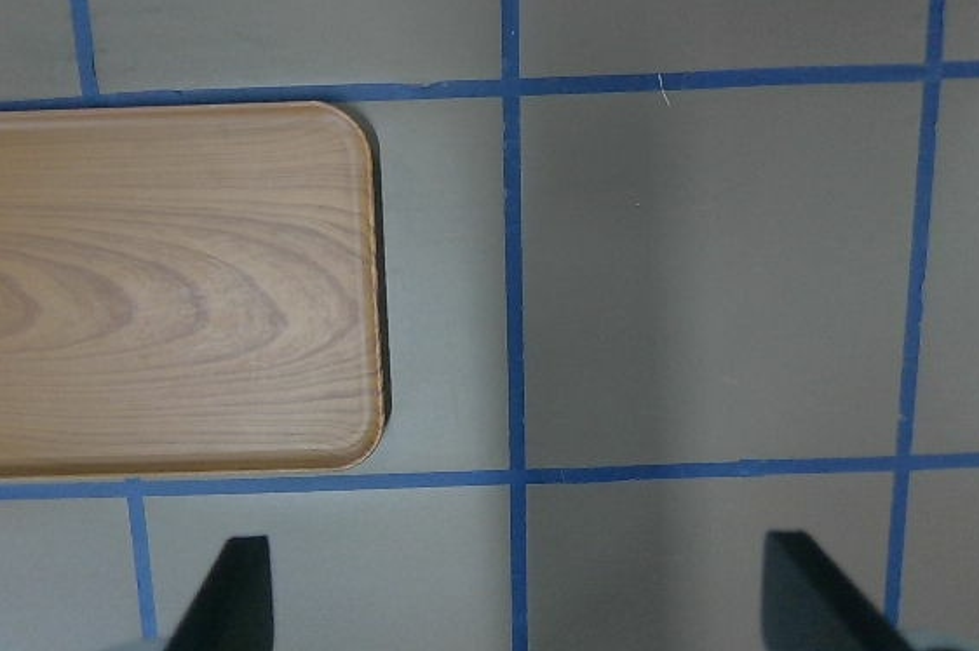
For the TCP to aim directly at the tray at (133, 291), the required in-plane correction is 20.2 cm to the left and 0.7 cm up.
Along the gripper's pointing direction, the tray at (133, 291) lies ahead of the fingertips by 32.5 cm.
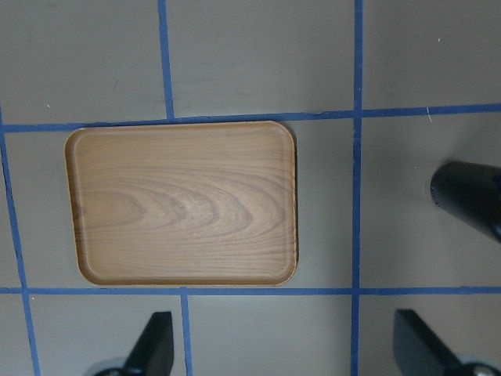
Along the gripper's pointing direction, the tray at (180, 205) lies ahead of the fingertips by 33.7 cm.
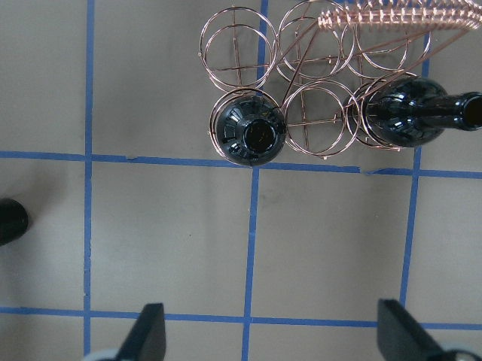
Along the gripper's pointing direction, the bottle at (412, 109) lies ahead of the fingertips by 17.8 cm.
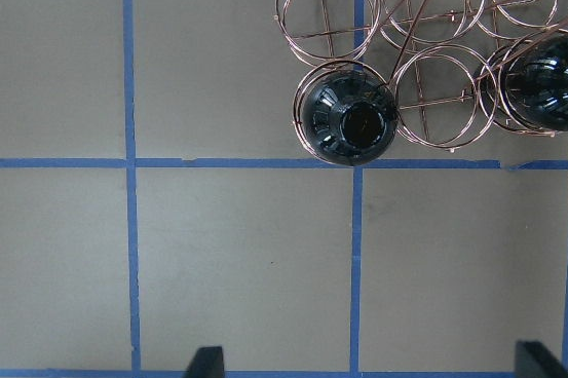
Along the gripper's pointing direction, the bottle at (562, 85) lies ahead of the fingertips by 18.2 cm.
